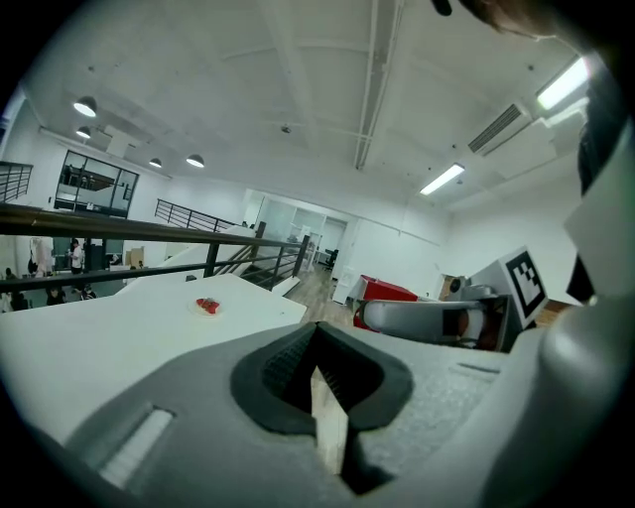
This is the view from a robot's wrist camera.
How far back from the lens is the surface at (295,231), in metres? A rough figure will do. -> 5.53 m
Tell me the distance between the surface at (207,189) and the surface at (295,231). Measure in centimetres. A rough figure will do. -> 361 cm
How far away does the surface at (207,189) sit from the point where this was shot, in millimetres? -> 4460 mm
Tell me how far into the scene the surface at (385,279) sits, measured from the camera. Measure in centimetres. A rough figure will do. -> 351 cm
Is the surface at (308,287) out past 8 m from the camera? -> no
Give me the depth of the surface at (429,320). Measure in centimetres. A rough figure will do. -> 9 cm
